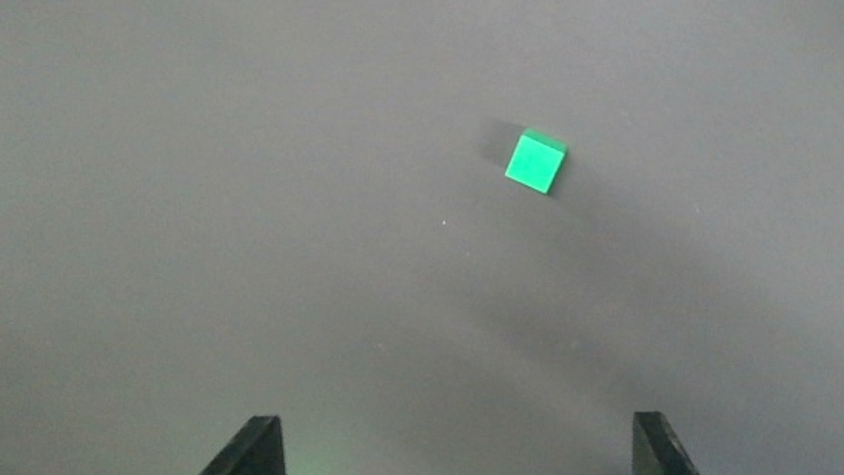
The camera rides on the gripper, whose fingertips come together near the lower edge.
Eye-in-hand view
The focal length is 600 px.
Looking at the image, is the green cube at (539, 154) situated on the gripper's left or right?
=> right
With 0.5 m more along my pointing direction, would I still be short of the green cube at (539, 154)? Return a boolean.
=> False
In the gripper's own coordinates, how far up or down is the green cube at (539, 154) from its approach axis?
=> Up 0.091 m
